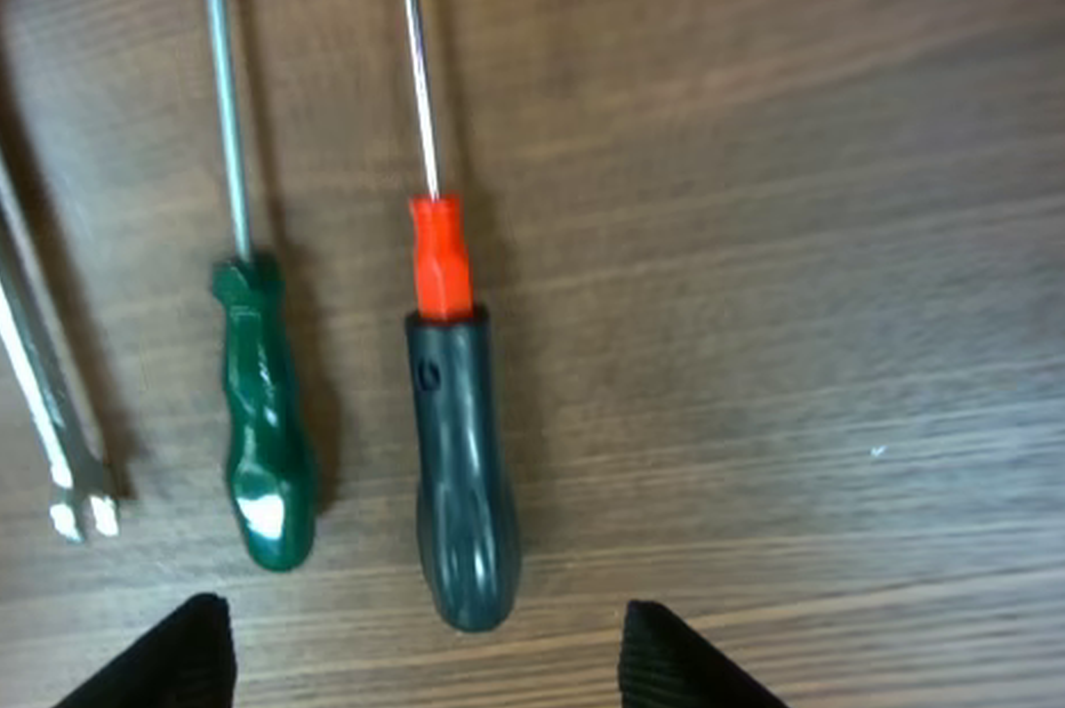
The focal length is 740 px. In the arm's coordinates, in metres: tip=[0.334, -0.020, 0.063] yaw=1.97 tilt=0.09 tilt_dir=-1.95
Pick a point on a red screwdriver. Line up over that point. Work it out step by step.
Red screwdriver: at (465, 496)
Going straight down, the gripper lands at: (444, 433)
Offset right in the image ~ 0.004 m
Offset up in the image ~ -0.014 m
Image right, in the arm's axes = (cos(yaw), sin(yaw)) = (cos(1.97), sin(1.97)) = (-0.389, 0.921)
Image up, in the arm's axes = (-sin(yaw), cos(yaw)) = (-0.921, -0.389)
Move = offset right * image right + offset up * image up = 0.004 * (-0.389, 0.921) + (-0.014) * (-0.921, -0.389) = (0.011, 0.009) m
New position = tip + move = (0.334, -0.020) + (0.011, 0.009) = (0.345, -0.011) m
Length of the move = sqrt(0.011**2 + 0.009**2) = 0.014 m
Lined up before moving (within 0.02 m)? 0.014 < 0.02, so yes
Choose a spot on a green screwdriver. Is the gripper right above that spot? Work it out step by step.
Green screwdriver: at (273, 462)
Going straight down, the gripper lands at: (444, 433)
Offset right in the image ~ -0.037 m
Offset up in the image ~ -0.010 m
Image right, in the arm's axes = (cos(yaw), sin(yaw)) = (cos(1.97), sin(1.97)) = (-0.389, 0.921)
Image up, in the arm's axes = (-sin(yaw), cos(yaw)) = (-0.921, -0.389)
Move = offset right * image right + offset up * image up = -0.037 * (-0.389, 0.921) + (-0.010) * (-0.921, -0.389) = (0.024, -0.030) m
New position = tip + move = (0.334, -0.020) + (0.024, -0.030) = (0.358, -0.050) m
Length of the move = sqrt(0.024**2 + (-0.030)**2) = 0.038 m
Lined up (within 0.02 m)? 0.038 >= 0.02, so no
